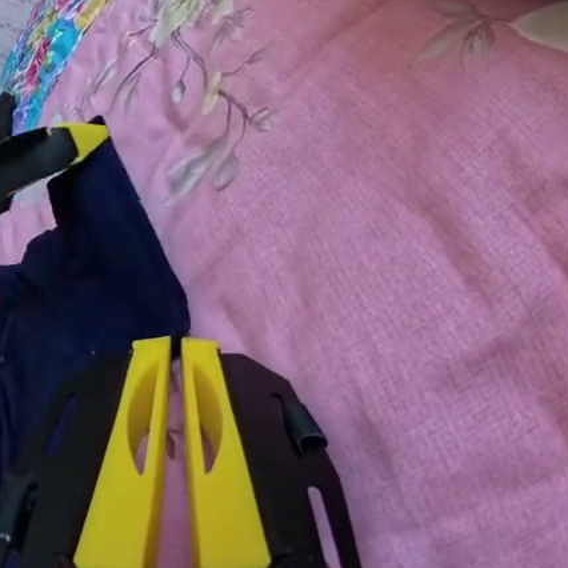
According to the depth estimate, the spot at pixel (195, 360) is 0.104 metres from the camera.
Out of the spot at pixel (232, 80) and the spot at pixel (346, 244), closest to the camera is the spot at pixel (346, 244).
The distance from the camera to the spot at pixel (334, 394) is 0.118 metres.
